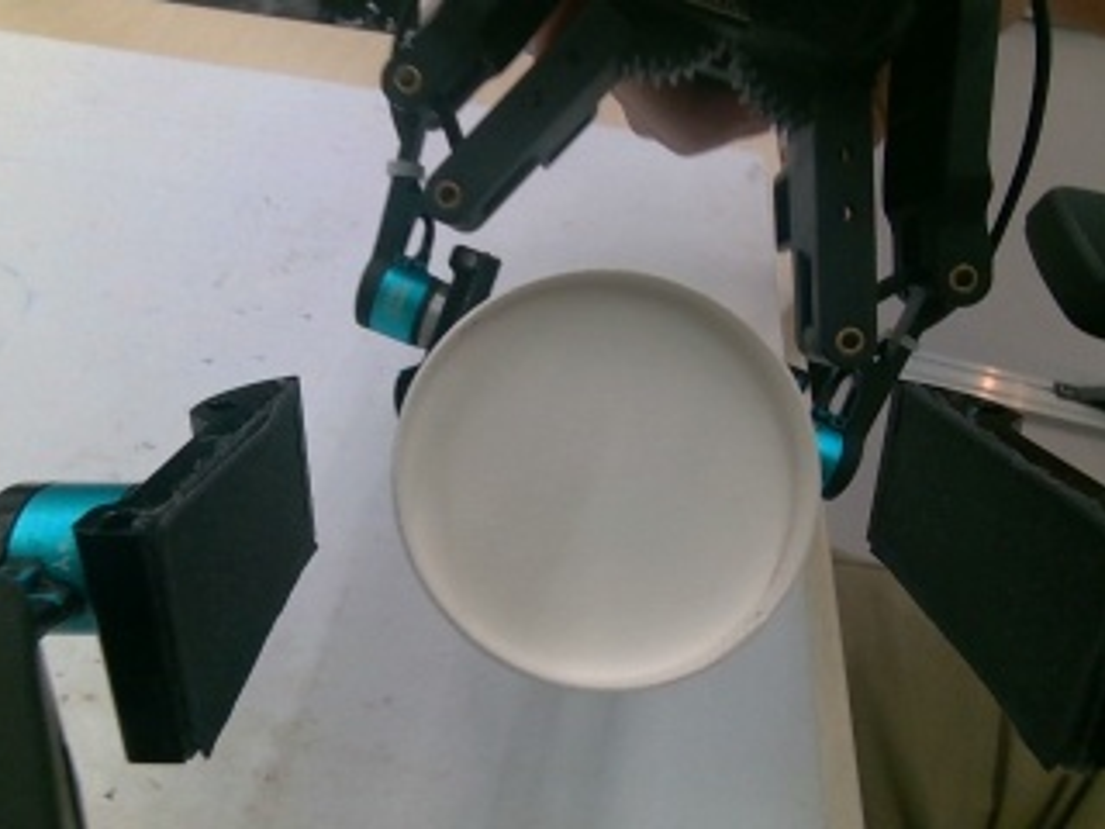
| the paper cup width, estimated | 0.050m |
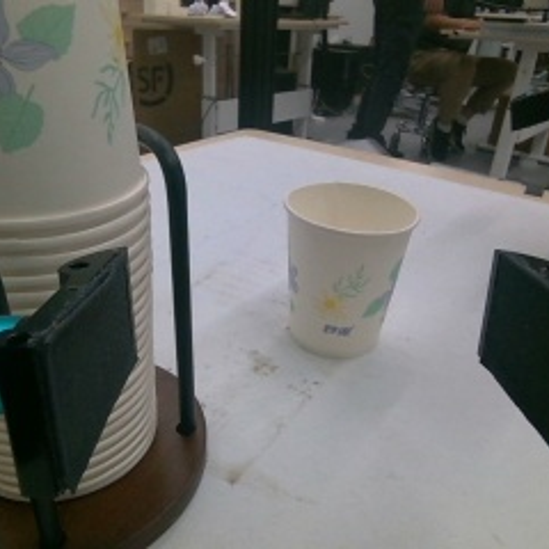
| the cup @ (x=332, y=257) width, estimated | 0.057m |
